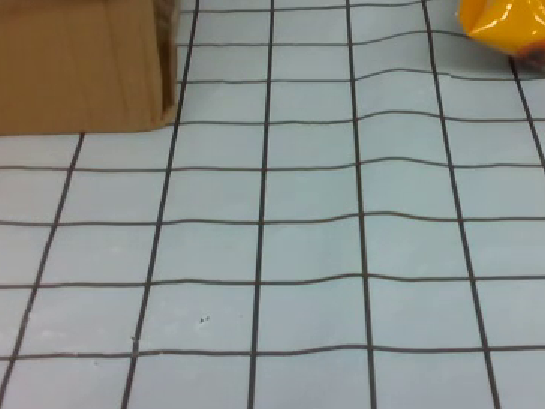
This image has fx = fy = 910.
viewer distance to the spot at (273, 235): 428 millimeters.
line length the spot at (101, 280) to the spot at (273, 235): 81 millimeters.
the spot at (446, 77) depth: 519 millimeters.
camera range to the spot at (101, 280): 411 millimeters.
Euclidean distance the spot at (446, 77) to the spot at (41, 86): 222 millimeters.
the spot at (433, 214) distance from the spot at (86, 363): 175 millimeters.
the spot at (86, 363) z-depth: 378 millimeters.
